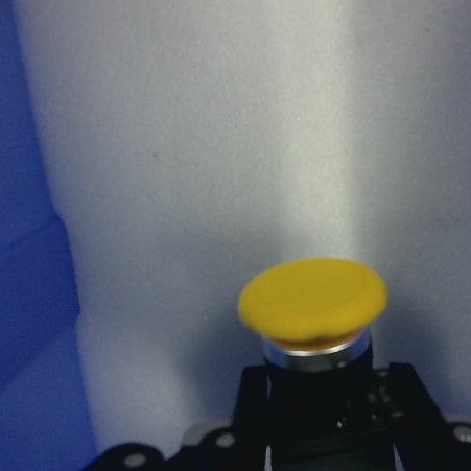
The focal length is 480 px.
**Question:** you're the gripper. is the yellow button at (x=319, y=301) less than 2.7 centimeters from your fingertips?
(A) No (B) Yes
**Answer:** A

